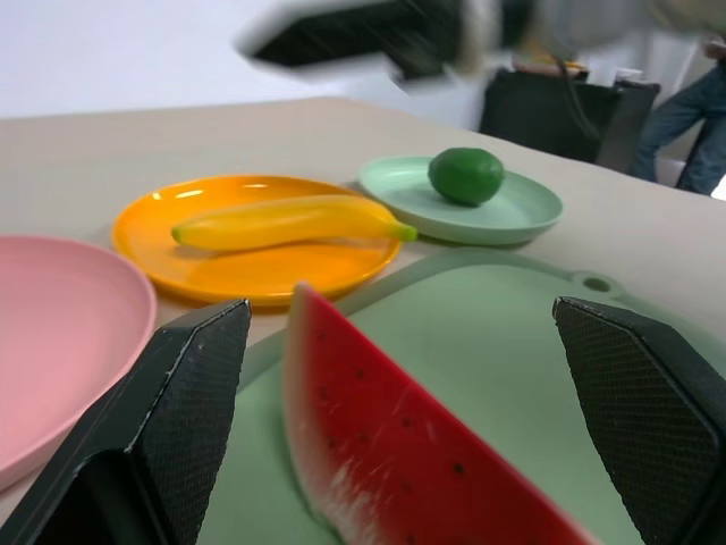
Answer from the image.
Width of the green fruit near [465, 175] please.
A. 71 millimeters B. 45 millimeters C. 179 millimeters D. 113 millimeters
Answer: A
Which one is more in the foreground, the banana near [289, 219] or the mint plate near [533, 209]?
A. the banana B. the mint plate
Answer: A
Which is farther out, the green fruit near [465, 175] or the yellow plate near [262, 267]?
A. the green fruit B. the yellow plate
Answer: A
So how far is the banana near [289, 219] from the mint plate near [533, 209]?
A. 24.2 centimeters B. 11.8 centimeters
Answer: A
